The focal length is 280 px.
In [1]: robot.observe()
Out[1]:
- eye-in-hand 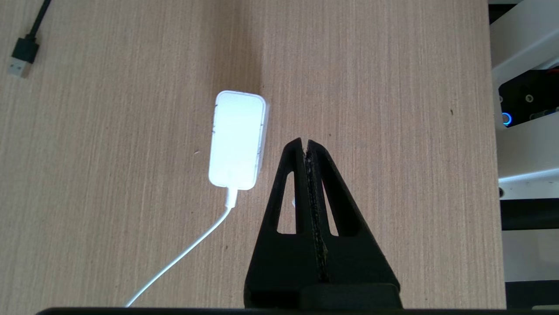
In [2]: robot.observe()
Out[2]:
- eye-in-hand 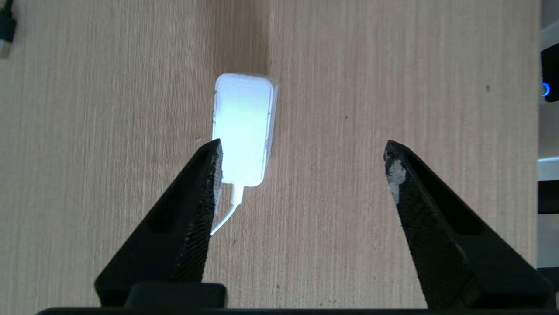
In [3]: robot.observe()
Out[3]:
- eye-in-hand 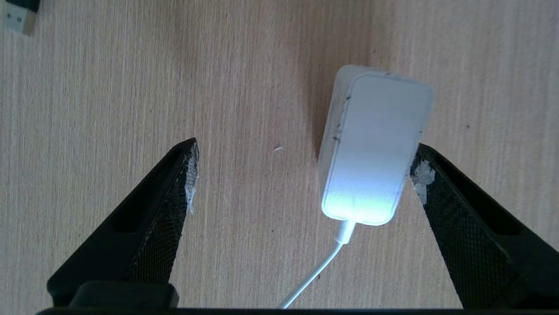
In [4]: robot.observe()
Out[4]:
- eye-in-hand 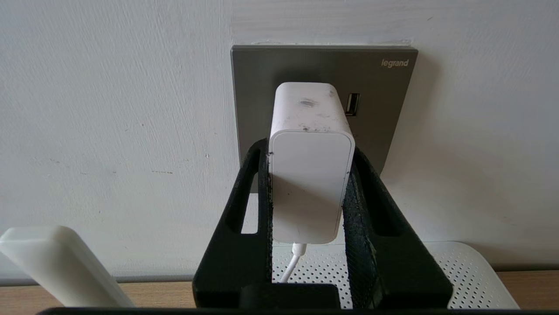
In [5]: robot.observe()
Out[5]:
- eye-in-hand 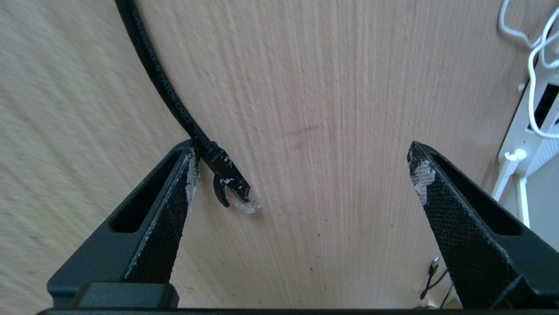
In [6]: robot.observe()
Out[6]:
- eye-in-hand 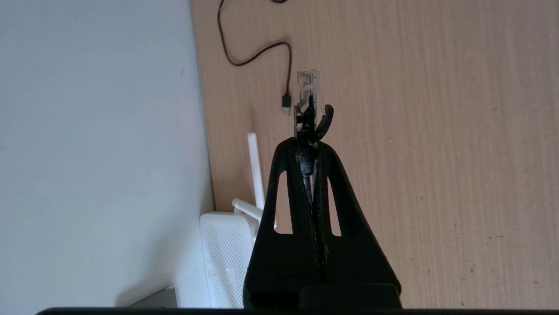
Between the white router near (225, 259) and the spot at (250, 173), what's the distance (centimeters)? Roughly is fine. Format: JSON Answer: {"result_cm": 15}
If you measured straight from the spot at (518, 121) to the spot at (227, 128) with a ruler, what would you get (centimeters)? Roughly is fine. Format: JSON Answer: {"result_cm": 38}
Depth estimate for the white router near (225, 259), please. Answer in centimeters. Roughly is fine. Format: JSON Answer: {"result_cm": 47}
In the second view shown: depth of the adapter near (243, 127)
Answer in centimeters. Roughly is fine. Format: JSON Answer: {"result_cm": 14}
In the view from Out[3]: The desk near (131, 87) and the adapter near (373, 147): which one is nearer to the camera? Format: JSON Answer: {"result": "adapter"}
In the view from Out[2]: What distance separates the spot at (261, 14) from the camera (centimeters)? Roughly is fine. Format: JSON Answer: {"result_cm": 19}
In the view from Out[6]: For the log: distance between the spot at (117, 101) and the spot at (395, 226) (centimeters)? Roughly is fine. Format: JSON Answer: {"result_cm": 41}
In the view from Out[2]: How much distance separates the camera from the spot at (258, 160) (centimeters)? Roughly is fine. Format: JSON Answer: {"result_cm": 14}
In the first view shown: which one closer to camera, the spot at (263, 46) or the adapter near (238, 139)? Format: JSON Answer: {"result": "adapter near (238, 139)"}
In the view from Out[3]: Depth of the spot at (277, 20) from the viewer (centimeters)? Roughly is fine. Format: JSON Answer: {"result_cm": 14}
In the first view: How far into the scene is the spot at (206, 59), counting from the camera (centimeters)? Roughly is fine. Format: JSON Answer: {"result_cm": 22}
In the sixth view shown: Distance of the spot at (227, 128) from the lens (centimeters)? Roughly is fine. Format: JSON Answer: {"result_cm": 48}
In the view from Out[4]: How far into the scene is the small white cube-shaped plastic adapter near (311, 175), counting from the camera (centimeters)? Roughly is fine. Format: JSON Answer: {"result_cm": 10}
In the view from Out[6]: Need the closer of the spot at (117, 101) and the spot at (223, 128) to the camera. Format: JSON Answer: {"result": "spot at (117, 101)"}
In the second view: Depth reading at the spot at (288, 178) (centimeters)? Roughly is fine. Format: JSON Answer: {"result_cm": 19}
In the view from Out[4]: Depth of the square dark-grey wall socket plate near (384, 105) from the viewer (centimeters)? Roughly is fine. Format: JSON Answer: {"result_cm": 14}
